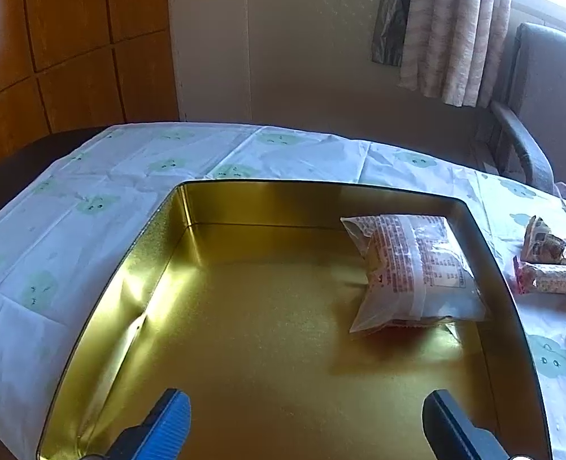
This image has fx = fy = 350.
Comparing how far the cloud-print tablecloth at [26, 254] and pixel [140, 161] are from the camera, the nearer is the cloud-print tablecloth at [26, 254].
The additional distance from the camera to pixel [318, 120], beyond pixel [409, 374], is 126.4 cm.
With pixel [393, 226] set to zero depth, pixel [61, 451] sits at -10.8 cm.
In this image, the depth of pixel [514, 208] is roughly 39.8 cm.
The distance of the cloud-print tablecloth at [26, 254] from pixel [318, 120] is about 132.2 cm.
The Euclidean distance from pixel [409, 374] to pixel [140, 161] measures 46.9 cm.
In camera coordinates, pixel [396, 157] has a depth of 48.0 cm.
